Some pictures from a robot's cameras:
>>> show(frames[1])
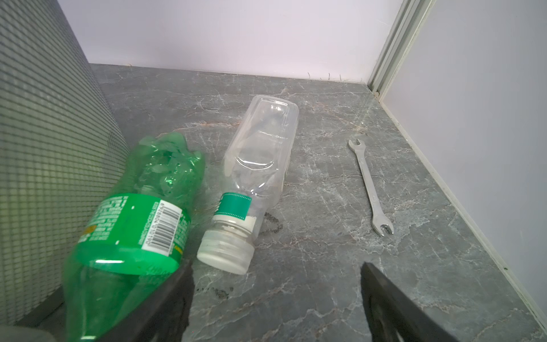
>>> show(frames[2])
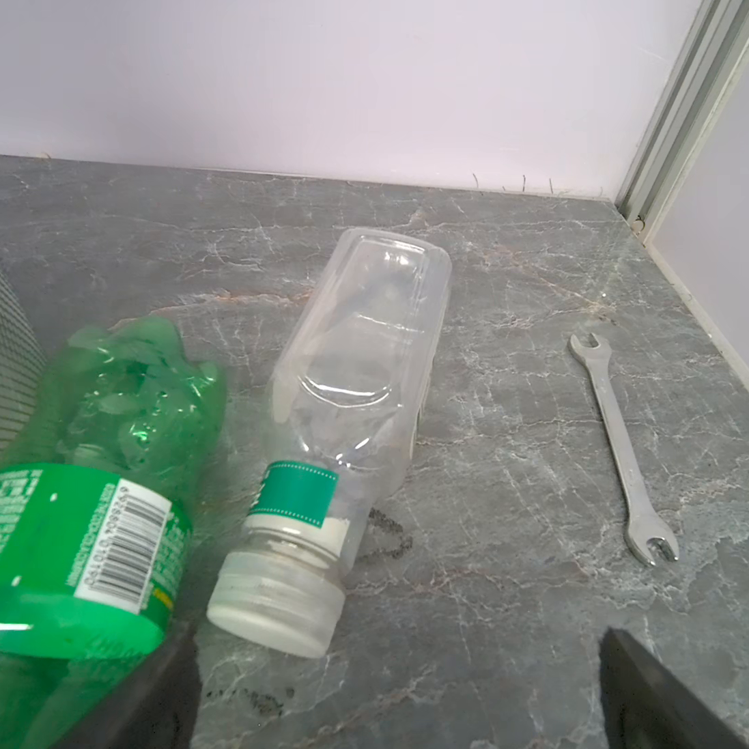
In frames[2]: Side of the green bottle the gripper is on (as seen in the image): right
